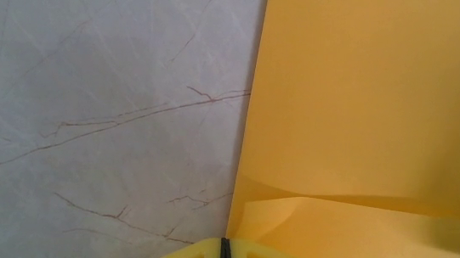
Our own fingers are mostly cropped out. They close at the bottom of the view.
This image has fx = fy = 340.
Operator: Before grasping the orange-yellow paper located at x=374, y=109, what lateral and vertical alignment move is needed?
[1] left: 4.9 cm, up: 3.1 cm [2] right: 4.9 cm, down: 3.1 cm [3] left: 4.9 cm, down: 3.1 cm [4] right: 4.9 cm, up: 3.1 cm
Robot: 4
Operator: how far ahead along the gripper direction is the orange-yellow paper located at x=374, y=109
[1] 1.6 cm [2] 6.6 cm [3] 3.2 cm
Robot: 3
